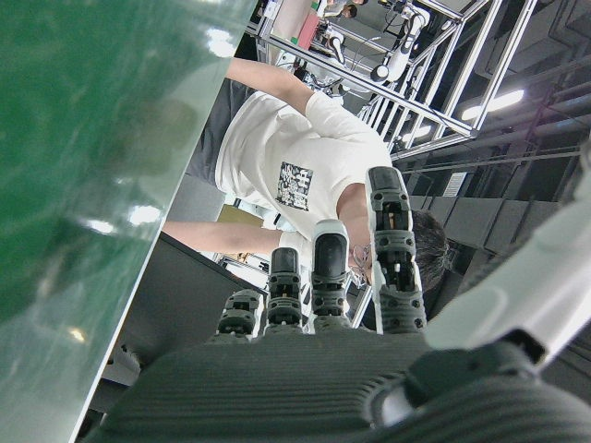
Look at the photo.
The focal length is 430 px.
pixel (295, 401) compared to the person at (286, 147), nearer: pixel (295, 401)
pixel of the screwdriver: can't see any screwdriver
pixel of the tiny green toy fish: not in this picture
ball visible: no
